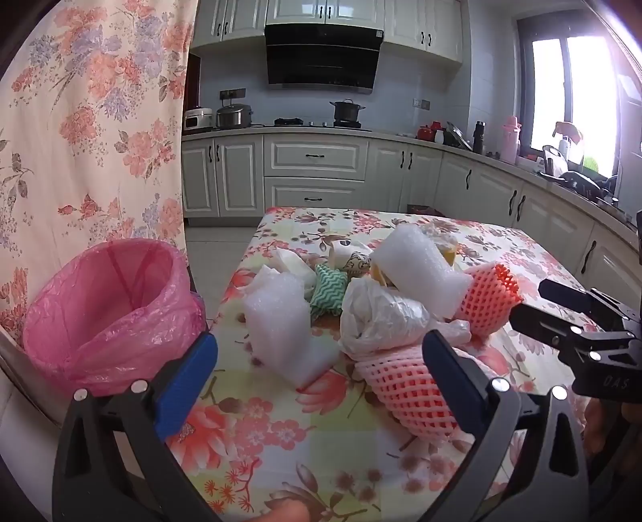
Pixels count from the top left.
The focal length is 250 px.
> does the camera sit more than 0.45 metres from the surface at x=380, y=415
no
> does the camera sit more than 0.9 metres from the surface at x=434, y=77
yes
> does the camera sit more than 5 metres from the surface at x=363, y=112
no
> does the camera sit more than 0.28 metres from the surface at x=257, y=421
no
> does the camera sit more than 0.68 metres from the surface at x=210, y=315
yes
> does the camera sit more than 0.9 metres from the surface at x=193, y=122
yes
> Looking at this photo, what's the depth of the surface at x=190, y=245?
1.67 metres
